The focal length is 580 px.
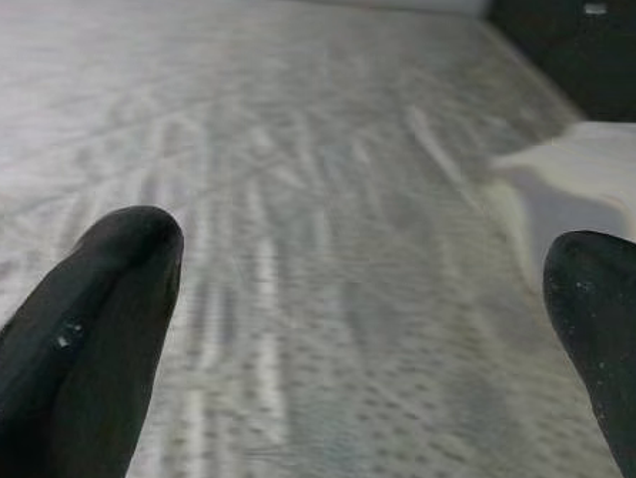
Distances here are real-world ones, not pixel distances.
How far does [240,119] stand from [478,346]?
47.1 cm

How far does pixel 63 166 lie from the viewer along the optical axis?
0.69 m

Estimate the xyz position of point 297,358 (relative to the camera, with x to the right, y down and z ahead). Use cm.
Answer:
(-1.8, 10.4, 51.3)

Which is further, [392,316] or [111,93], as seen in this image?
[111,93]

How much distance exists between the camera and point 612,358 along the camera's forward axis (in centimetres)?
8.3

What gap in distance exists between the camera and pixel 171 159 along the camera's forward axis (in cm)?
73.1

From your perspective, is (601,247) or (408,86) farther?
(408,86)

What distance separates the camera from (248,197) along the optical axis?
0.69 m

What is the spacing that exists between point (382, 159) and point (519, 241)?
23.2 centimetres

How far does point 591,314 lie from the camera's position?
88mm

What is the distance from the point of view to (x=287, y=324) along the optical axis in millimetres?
543

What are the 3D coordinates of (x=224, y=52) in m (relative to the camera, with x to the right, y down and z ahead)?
(-0.163, -0.327, 1.011)

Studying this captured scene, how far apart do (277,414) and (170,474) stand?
9.1cm

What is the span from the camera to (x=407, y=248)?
65.8cm

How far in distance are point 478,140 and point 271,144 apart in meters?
0.33

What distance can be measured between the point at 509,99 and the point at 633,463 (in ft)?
3.39

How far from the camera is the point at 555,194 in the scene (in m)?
0.61

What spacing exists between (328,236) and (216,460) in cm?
29.0

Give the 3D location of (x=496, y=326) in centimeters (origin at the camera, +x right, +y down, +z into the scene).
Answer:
(18.0, 8.7, 58.6)

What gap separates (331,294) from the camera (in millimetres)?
582

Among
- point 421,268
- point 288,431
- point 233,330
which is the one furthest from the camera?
point 421,268

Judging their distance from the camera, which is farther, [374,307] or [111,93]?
[111,93]

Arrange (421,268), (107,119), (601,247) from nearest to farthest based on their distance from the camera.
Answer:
(601,247)
(421,268)
(107,119)
